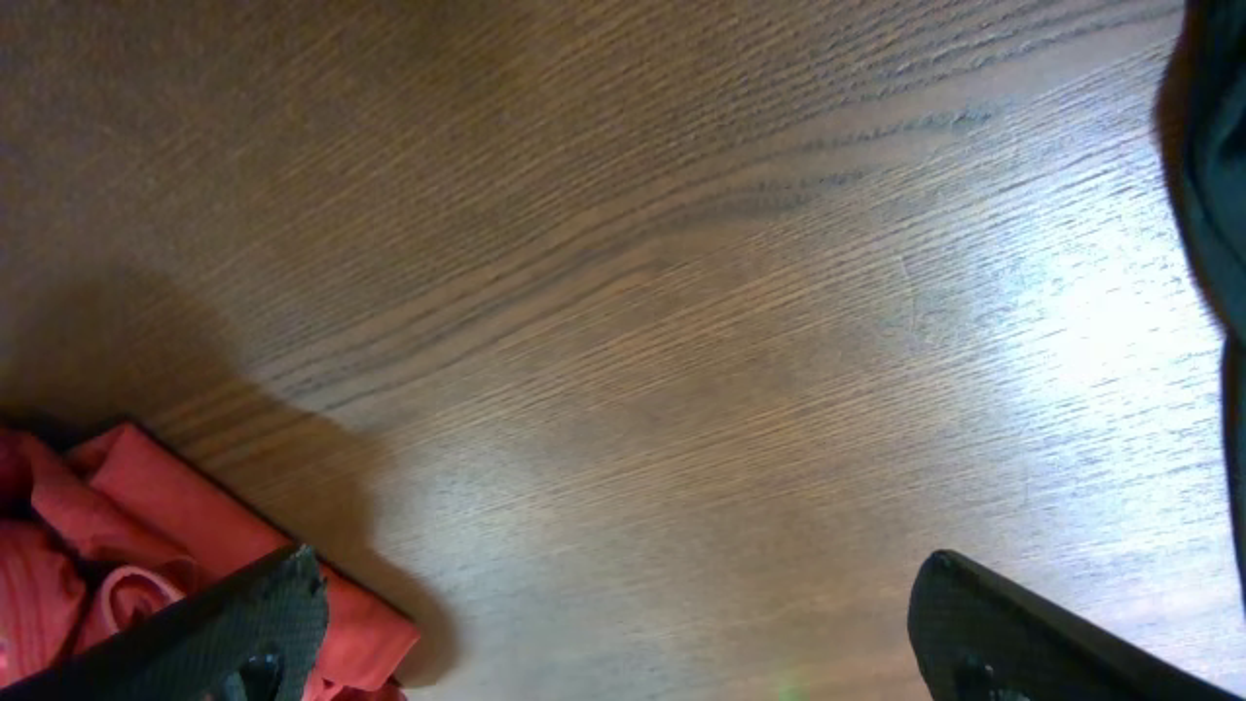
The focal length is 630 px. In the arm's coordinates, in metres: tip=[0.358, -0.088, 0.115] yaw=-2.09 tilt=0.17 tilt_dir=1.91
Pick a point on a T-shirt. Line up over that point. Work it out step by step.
T-shirt: at (117, 526)
Where the gripper would land: (662, 250)
Offset right in the image ≈ -0.226 m
Offset up in the image ≈ -0.126 m
Image right, in the arm's axes = (cos(yaw), sin(yaw)) = (cos(-2.09), sin(-2.09)) = (-0.496, -0.868)
Image up, in the arm's axes = (-sin(yaw), cos(yaw)) = (0.868, -0.496)
Move = offset right × image right + offset up × image up = -0.226 × (-0.496, -0.868) + (-0.126) × (0.868, -0.496) = (0.003, 0.259) m
Target = tip + move = (0.358, -0.088) + (0.003, 0.259) = (0.361, 0.171) m
Distance to move = √(0.003² + 0.259²) = 0.259 m
Lined up before the move (within 0.02 m)? 0.259 ≥ 0.02, so no
